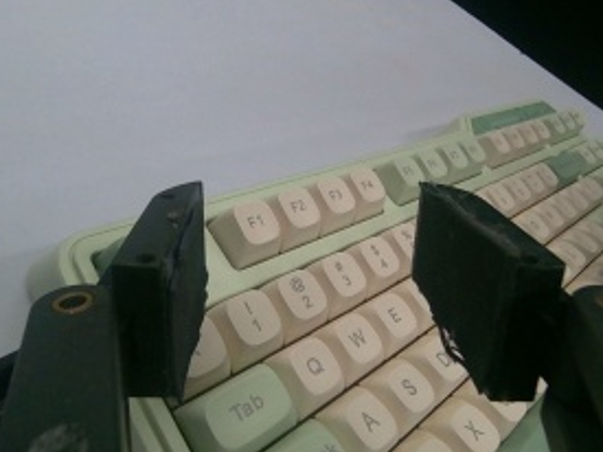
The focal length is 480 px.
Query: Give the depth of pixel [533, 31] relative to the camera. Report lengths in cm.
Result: 64.5
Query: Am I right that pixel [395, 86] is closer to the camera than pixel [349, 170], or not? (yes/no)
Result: No
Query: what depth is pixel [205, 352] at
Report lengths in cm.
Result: 11.6
